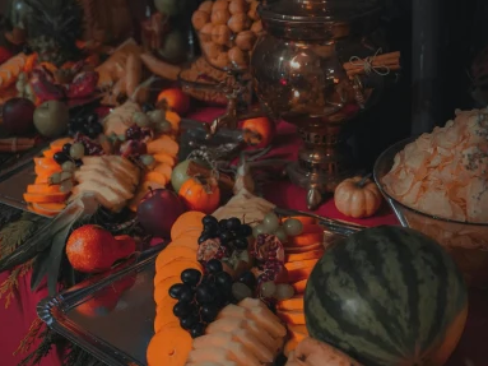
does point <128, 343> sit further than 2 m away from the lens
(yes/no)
no
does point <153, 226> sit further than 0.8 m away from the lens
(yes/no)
yes
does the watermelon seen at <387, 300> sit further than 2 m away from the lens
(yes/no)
no
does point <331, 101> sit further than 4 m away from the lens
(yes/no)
no
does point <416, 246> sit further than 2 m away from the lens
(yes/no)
no
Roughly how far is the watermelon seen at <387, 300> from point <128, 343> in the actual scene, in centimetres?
34.6
